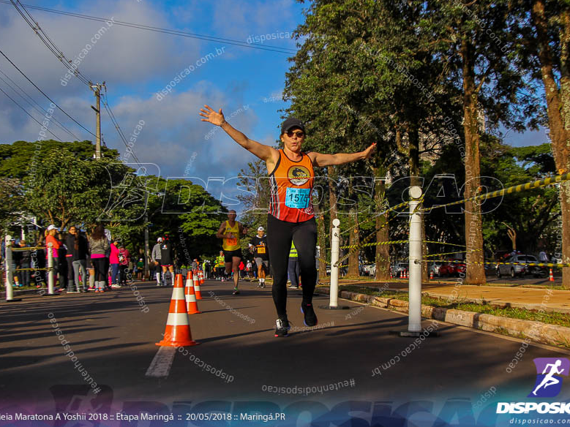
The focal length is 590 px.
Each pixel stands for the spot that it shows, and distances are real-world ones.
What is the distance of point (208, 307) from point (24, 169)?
1485 inches

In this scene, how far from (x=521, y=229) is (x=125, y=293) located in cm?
3319

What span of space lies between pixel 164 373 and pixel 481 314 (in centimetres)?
493

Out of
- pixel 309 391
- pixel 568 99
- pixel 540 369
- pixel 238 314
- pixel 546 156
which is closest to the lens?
pixel 309 391

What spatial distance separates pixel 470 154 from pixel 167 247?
35.3 ft

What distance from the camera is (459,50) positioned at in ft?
59.9

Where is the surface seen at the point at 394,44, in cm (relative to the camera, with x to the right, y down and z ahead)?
(318, -489, 1691)

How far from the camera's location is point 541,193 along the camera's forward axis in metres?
40.6

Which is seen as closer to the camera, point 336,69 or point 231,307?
point 231,307

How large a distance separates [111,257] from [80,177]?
11.0m

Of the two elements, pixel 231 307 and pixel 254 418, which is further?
pixel 231 307

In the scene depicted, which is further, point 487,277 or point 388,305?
point 487,277

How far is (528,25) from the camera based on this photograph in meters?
16.1

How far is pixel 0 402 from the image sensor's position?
357cm

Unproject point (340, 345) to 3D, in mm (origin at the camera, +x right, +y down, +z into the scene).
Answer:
(550, 1305, 5773)

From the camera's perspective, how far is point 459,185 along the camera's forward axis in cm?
3004

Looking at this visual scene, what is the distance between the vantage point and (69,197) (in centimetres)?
3041

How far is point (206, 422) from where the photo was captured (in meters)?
3.23

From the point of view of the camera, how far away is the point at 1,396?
12.2 feet

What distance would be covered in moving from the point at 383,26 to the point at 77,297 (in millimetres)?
11308

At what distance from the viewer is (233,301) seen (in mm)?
12069

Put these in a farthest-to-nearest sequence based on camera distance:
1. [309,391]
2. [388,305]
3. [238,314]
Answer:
[388,305] > [238,314] > [309,391]

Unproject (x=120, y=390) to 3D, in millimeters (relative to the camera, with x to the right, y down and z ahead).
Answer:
(-1068, 1147, 3820)
